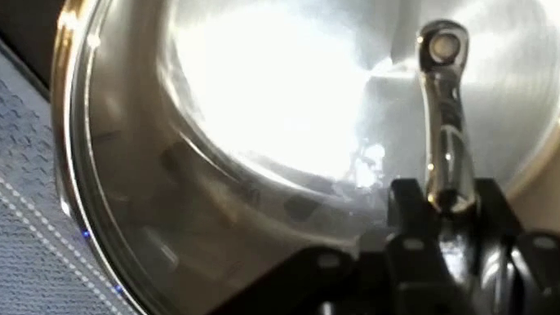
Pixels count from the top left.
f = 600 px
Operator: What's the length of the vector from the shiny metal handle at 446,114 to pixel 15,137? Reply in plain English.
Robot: About 27.6 cm.
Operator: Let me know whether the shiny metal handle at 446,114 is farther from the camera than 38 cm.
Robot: no
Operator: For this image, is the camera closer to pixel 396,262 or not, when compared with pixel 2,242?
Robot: yes
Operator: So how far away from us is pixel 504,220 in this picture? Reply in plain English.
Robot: Estimated at 14.1 cm.
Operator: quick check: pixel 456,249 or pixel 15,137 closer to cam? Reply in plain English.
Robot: The nearer one is pixel 456,249.
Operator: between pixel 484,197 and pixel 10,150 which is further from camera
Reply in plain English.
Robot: That's pixel 10,150.
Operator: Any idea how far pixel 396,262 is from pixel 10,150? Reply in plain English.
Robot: It's about 30.0 cm.
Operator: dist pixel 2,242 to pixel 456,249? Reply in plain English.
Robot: Estimated: 31.9 cm.
